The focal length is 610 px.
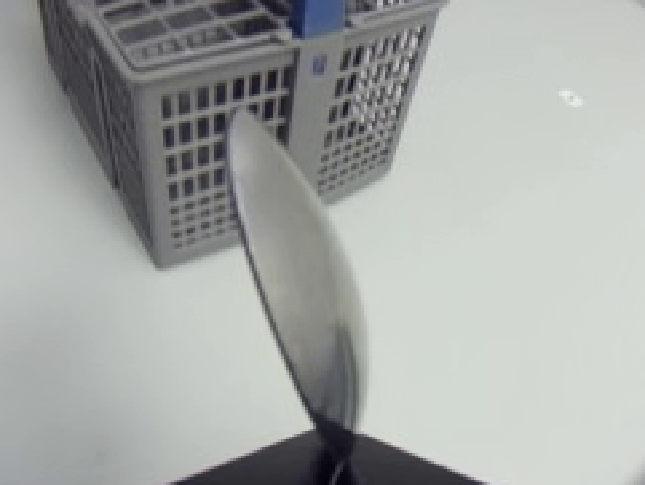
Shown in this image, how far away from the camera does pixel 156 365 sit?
259 mm

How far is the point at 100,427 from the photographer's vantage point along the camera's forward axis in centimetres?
23.7

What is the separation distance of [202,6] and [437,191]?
0.588 feet

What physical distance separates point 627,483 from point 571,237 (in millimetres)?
150

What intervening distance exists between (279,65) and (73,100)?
177 mm

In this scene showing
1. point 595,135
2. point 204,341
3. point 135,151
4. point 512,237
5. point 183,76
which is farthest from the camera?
point 595,135

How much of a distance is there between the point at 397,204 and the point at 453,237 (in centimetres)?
3.6

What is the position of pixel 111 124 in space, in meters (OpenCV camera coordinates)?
(-0.095, -0.054, 0.260)

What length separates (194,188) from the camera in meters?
0.253

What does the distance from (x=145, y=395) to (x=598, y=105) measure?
38.6 centimetres

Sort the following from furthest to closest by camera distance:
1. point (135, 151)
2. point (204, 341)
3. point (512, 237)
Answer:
point (512, 237)
point (204, 341)
point (135, 151)

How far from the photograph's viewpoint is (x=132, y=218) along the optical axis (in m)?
0.299

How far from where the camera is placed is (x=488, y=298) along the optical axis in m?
0.304

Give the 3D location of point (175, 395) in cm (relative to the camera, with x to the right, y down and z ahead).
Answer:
(-6.4, 6.5, 25.1)

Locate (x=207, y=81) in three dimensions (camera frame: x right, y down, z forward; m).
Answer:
(-0.041, -0.058, 0.211)

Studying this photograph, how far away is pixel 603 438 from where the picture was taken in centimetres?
26.0

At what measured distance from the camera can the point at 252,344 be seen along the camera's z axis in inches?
10.72

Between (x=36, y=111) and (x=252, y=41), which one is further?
(x=36, y=111)

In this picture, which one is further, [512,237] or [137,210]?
[512,237]

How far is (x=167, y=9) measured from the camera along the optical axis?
0.223m

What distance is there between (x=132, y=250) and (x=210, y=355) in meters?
0.071

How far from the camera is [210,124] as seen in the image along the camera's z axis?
23.0 cm

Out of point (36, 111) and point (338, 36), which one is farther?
point (36, 111)
